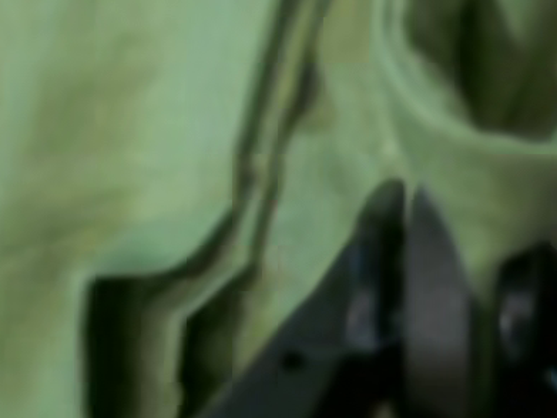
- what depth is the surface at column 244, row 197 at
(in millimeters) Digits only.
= 149
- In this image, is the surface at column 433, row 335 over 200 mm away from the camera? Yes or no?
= no
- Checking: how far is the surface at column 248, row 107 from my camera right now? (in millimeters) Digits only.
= 148
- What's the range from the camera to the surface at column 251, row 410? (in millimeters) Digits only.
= 78
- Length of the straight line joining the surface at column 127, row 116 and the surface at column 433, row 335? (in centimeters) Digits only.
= 9.6
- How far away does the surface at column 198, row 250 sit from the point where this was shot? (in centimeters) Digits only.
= 15.4
